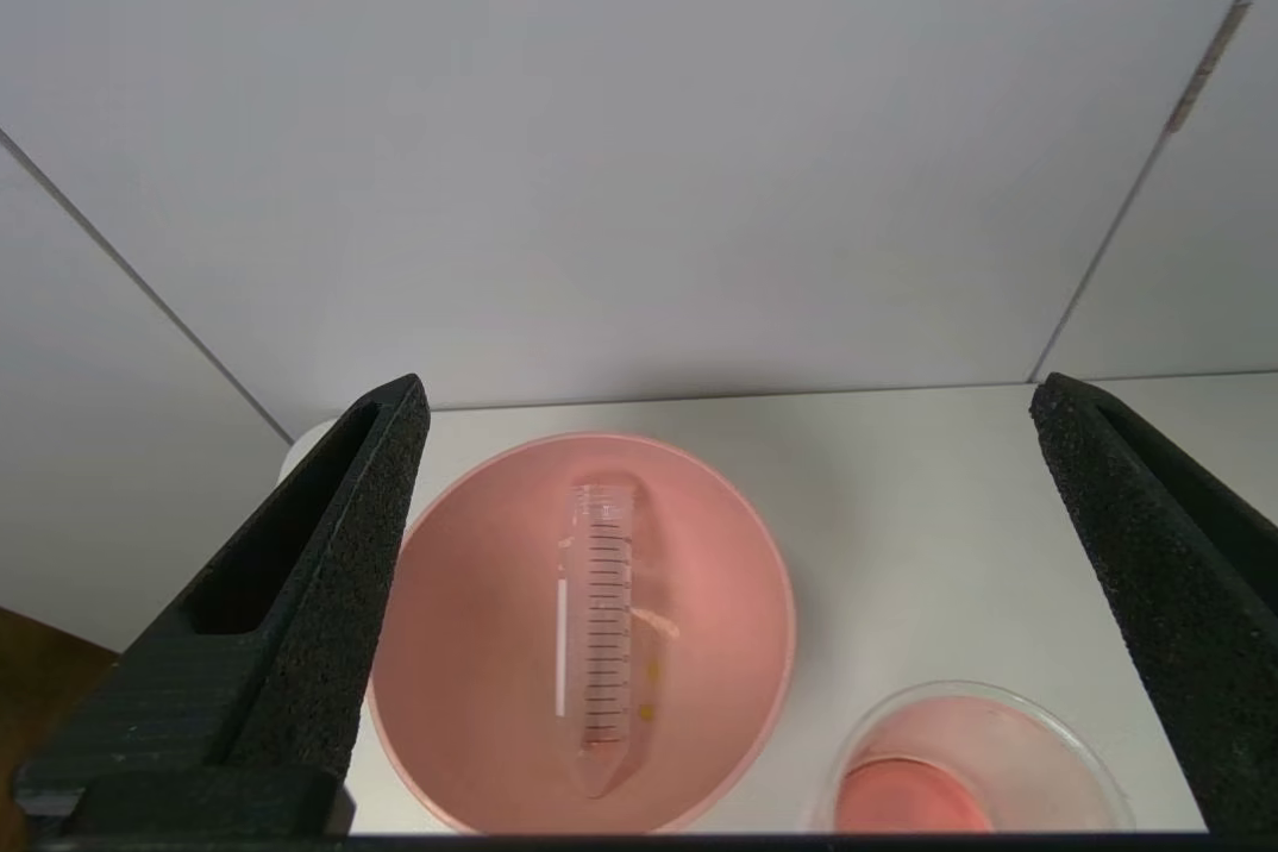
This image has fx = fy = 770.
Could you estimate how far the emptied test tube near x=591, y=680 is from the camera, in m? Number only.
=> 0.293
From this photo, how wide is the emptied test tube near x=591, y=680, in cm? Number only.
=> 2.8
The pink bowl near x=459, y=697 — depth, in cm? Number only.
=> 30.0
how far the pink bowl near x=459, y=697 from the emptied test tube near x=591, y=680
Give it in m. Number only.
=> 0.054
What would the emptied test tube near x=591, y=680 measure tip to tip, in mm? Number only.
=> 121
